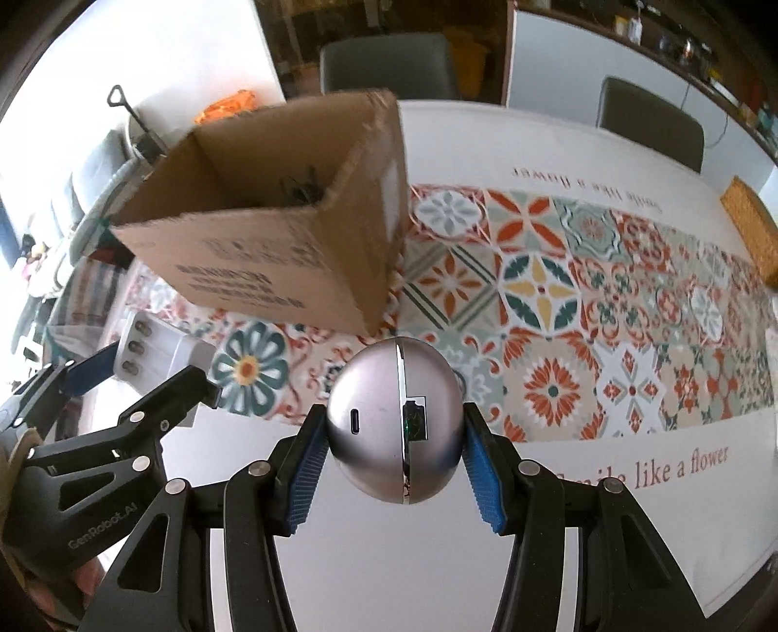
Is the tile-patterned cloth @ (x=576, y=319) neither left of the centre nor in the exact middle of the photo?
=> yes
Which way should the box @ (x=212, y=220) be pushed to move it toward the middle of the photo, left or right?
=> right
